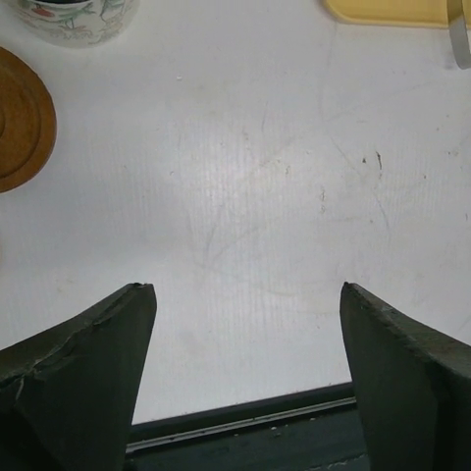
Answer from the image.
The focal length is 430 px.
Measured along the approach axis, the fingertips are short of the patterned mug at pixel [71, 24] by 0.184 m.
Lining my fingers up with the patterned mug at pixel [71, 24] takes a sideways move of 0.108 m left.
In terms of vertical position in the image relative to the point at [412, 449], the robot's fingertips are further up.
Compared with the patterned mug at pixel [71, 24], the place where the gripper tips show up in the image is lower.
